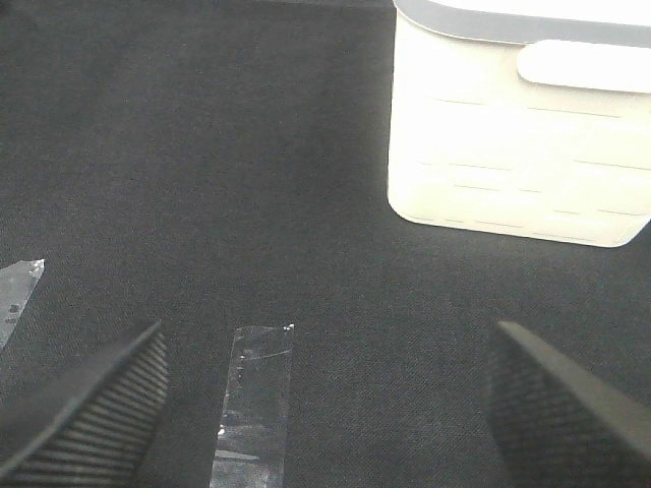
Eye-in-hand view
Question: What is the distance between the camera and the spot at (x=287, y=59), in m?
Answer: 0.601

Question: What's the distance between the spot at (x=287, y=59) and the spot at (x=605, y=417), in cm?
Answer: 57.6

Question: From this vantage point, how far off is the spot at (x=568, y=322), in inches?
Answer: 15.2

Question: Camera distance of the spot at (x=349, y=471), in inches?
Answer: 12.5

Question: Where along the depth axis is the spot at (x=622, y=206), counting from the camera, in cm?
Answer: 38.4

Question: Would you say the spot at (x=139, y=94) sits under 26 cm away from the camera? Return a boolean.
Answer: False

